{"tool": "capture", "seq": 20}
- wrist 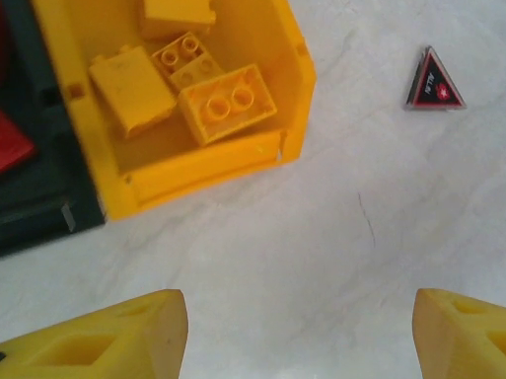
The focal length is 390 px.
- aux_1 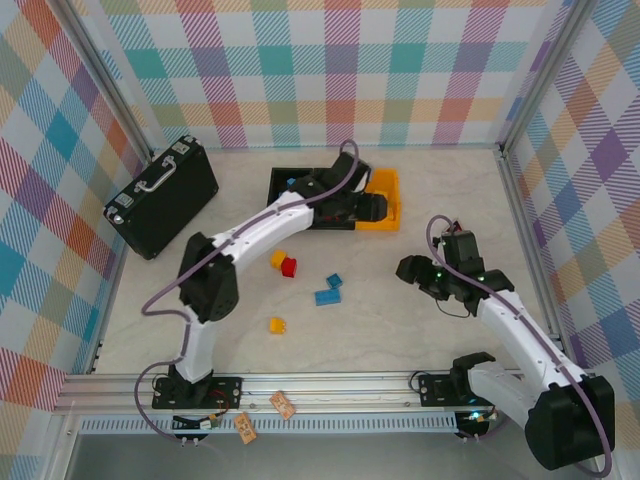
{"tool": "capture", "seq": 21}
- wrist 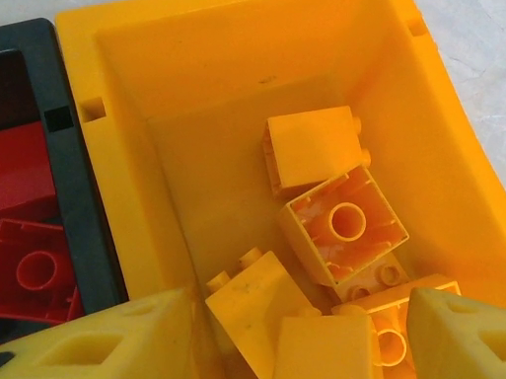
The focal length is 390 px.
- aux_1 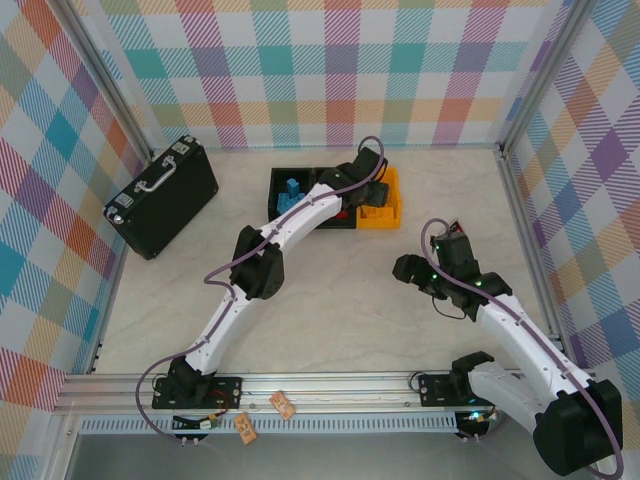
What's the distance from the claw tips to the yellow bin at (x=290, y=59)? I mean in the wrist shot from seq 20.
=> 15.4 cm
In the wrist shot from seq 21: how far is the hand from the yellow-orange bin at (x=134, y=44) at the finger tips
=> 10.2 cm
